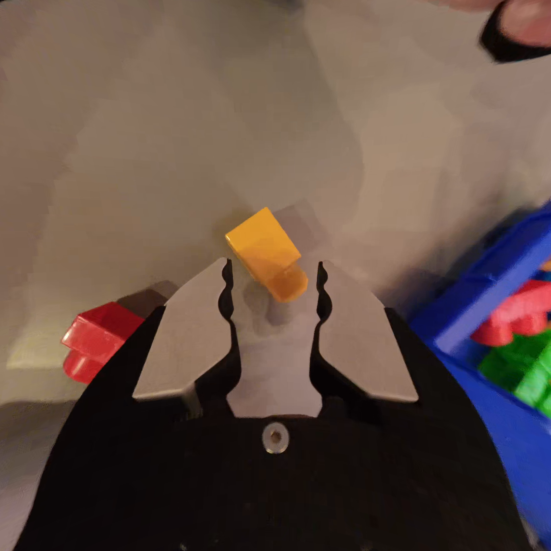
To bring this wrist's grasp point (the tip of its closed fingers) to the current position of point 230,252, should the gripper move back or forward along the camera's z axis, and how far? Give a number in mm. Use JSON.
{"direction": "forward", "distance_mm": 23}

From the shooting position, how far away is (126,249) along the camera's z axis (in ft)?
0.513

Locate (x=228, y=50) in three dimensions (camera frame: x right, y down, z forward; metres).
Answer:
(-0.034, -0.163, 0.167)

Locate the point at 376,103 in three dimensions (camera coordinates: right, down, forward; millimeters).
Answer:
(81, -139, 186)

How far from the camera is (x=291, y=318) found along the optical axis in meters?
0.176

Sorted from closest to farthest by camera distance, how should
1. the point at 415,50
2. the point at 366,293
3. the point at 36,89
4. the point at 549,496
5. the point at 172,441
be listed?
the point at 172,441, the point at 366,293, the point at 549,496, the point at 36,89, the point at 415,50

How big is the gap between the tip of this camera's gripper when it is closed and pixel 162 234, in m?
0.083

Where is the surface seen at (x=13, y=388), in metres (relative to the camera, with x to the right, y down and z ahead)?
(-0.166, 0.071, 0.146)

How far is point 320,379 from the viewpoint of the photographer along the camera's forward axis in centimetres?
7.5

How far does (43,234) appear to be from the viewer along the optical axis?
5.83 inches

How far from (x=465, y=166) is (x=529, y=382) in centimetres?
17.7

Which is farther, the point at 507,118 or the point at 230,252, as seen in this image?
the point at 507,118

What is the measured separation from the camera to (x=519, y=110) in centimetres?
20.9

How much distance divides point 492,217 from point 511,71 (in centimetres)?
13.4

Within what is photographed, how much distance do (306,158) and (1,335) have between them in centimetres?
23.5

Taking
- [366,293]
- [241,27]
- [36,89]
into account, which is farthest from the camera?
[241,27]

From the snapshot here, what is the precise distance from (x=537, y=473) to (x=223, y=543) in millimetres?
176

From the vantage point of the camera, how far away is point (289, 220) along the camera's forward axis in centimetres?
17.5

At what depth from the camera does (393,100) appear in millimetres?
189

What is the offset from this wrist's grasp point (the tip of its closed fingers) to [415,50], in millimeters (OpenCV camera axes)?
(116, -179, 47)

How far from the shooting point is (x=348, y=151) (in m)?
0.183

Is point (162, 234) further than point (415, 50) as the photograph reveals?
No

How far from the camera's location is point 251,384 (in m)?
0.171

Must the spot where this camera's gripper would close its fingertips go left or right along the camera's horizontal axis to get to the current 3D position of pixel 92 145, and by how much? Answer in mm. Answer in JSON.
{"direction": "left", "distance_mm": 121}

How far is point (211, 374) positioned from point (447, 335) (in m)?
0.142

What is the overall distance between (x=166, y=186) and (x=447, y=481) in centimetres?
18.9

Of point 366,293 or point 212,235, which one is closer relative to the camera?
point 366,293
